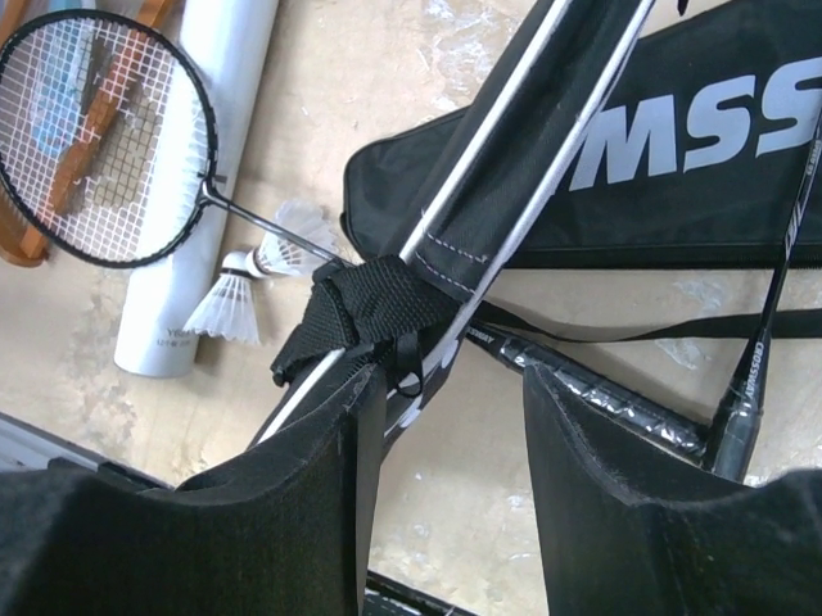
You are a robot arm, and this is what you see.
**If you stood opposite the camera facing the lens, which side is the white tube on, left or right?**
right

**Where should a robot be, right or left of the shuttlecock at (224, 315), to pull it away from the side edge of the picture it's nearest?**
right

**Reading the objects left to right like words in a sentence, does the shuttlecock come after or before the black racket handle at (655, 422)?**
before

**Measured horizontally, which is nearer the left border of the photo: the black racket handle or the white tube?**
the white tube

